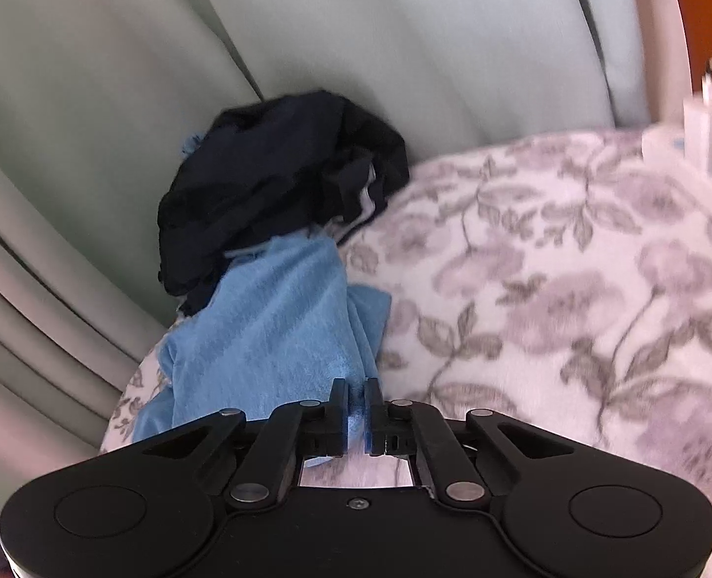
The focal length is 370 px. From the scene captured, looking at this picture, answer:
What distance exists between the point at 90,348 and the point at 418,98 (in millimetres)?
482

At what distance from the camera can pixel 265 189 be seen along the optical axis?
1.137 feet

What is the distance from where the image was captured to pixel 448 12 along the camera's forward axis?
0.26 metres

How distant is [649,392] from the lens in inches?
5.34

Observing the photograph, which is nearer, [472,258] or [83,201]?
[472,258]

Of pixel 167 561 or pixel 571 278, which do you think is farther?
pixel 571 278

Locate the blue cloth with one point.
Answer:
(276, 331)

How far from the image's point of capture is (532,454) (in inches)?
2.76

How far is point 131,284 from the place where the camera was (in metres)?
0.48

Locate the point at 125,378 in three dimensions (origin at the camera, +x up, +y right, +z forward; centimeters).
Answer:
(-11.5, -30.3, 40.4)

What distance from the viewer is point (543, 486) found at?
2.06 inches

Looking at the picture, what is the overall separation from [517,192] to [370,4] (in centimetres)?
22.9

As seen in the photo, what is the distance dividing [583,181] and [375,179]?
202 mm

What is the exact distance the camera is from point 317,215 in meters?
0.39

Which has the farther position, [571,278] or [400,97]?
[400,97]

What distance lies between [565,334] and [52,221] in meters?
0.57

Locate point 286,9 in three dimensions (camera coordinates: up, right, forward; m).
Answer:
(0.293, -0.073, 0.299)

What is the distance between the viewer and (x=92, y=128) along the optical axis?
383 millimetres
